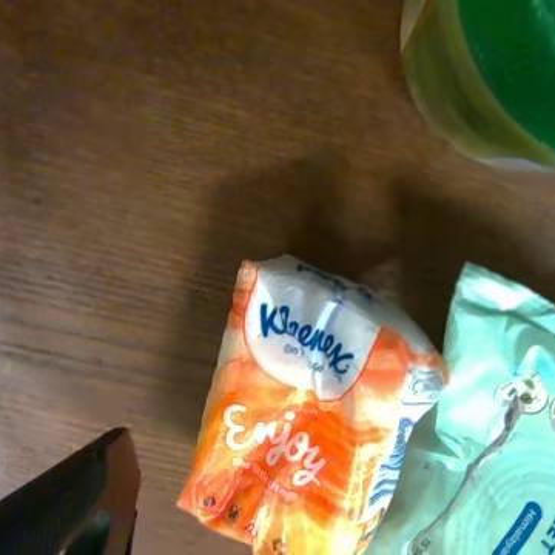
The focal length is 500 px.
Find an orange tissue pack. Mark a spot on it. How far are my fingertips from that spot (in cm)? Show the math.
Where the fingertips would meet: at (339, 455), depth ≈ 9.5 cm
Orange tissue pack: at (306, 409), depth ≈ 12.7 cm
Ahead = object depth − fingertip depth = 12.7 − 9.5 = 3.2 cm
Right of the fingertips ≈ -0.9 cm
Down from the fingertips ≈ -0.1 cm
Total distance = √(ahead² + right² + down²) = √(3.2² + (-0.9)² + (-0.1)²) = 3.3 cm
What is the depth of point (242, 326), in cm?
12.4
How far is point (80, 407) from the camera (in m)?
0.156
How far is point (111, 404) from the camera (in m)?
0.156
